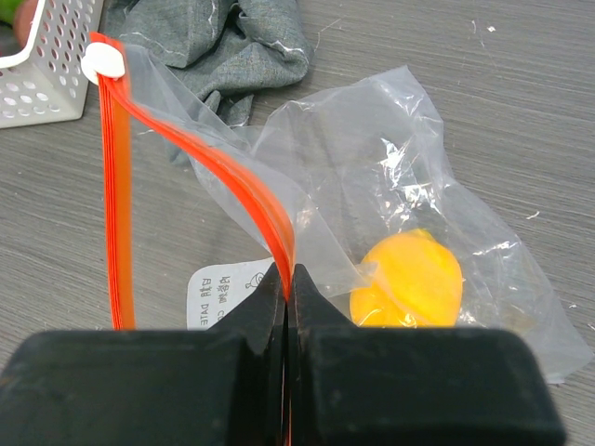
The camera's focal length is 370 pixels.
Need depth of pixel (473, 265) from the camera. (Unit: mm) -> around 271 mm
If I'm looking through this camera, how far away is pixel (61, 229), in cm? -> around 31.0 cm
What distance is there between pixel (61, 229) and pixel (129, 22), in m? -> around 0.209 m
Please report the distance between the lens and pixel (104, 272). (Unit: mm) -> around 292 mm
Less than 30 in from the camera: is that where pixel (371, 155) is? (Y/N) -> Y
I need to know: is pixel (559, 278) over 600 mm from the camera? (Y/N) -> N
